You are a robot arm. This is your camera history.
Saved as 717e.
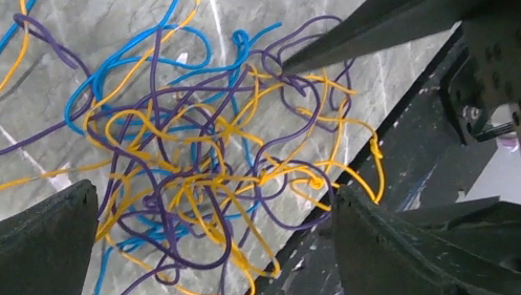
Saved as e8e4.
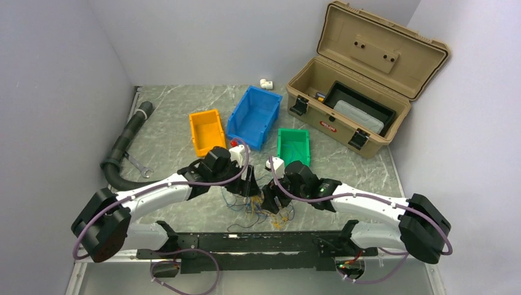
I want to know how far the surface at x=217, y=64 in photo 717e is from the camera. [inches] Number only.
9.4
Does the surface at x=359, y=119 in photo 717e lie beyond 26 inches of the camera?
Nope.
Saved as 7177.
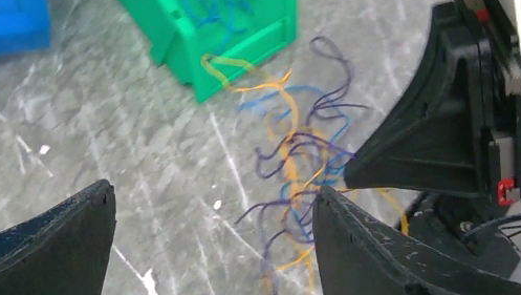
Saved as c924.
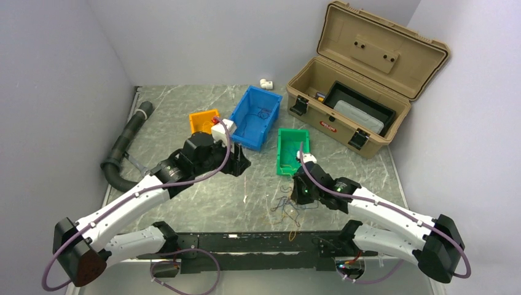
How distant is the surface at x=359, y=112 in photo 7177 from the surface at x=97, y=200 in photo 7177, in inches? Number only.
14.8
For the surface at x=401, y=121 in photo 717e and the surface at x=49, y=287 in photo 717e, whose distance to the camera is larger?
surface at x=401, y=121 in photo 717e
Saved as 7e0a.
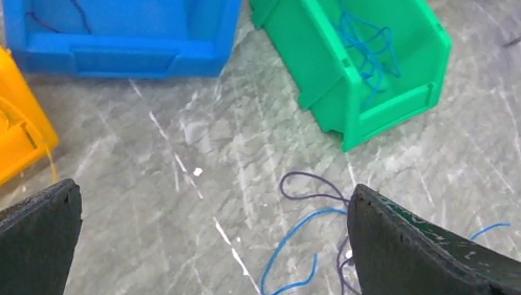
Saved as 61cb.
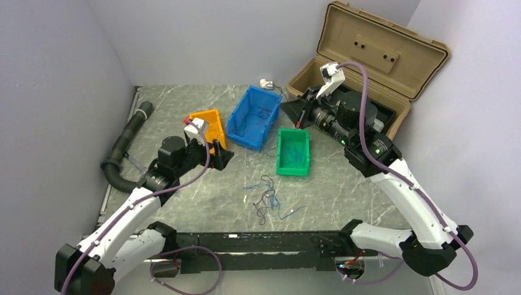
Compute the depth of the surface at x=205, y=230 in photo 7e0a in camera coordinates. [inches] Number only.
13.4
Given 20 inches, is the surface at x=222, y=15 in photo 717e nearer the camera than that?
Yep.
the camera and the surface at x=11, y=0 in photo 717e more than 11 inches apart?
Nope.
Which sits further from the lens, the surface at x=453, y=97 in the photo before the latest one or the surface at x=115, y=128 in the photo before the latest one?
surface at x=453, y=97 in the photo before the latest one
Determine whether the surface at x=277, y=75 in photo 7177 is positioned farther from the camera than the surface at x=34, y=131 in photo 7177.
Yep.
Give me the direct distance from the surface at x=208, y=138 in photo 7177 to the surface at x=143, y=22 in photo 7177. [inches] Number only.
4.4
